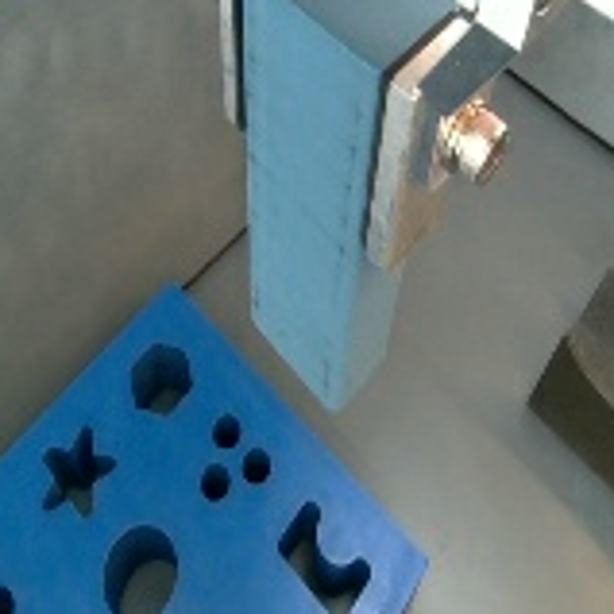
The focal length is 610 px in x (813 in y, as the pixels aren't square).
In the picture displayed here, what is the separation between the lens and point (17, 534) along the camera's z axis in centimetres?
35.4

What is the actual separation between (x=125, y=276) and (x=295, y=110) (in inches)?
14.22

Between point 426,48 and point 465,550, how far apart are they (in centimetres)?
35.2

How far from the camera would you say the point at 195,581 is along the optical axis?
1.144ft

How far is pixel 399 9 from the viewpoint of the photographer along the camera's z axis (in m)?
0.116

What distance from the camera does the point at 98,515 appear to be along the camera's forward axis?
0.362 meters

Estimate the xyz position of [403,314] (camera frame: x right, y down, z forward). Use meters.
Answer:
(0.078, 0.004, 0.494)

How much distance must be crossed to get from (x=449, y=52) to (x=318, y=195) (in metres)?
0.041

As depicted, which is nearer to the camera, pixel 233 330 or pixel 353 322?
pixel 353 322

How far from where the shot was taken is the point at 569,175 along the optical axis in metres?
0.570

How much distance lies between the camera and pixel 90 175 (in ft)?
1.441

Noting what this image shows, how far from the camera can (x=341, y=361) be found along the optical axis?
16.3cm

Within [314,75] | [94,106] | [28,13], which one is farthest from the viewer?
[94,106]

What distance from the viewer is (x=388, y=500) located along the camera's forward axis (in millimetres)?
427

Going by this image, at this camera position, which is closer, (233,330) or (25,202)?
(25,202)

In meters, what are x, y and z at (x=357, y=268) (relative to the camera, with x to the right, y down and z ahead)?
(0.012, -0.007, 0.141)

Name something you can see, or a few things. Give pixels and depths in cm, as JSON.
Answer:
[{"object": "dark blue board", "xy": [144, 550], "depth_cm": 38.3}]

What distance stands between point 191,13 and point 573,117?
379 mm
